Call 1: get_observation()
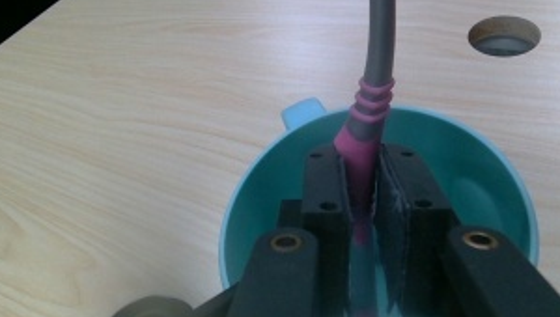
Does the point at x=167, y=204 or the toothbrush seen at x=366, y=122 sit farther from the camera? point at x=167, y=204
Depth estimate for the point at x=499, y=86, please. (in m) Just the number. 0.254
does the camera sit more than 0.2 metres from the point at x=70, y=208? Yes
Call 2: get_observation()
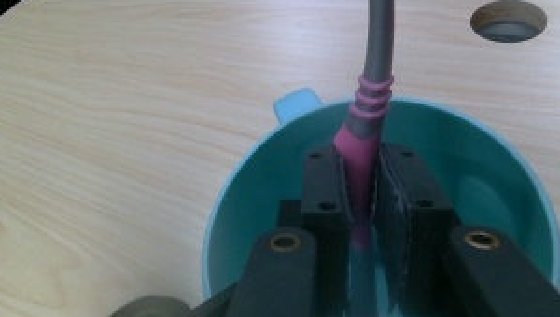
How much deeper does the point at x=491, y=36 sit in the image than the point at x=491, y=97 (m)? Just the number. 0.043
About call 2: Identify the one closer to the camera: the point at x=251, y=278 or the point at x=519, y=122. point at x=251, y=278
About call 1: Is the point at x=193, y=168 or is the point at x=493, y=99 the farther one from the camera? point at x=193, y=168
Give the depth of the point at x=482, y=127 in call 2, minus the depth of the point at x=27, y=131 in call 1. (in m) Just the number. -0.281
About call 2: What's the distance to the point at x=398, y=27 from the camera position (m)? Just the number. 0.298
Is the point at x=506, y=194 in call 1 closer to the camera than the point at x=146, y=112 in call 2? Yes
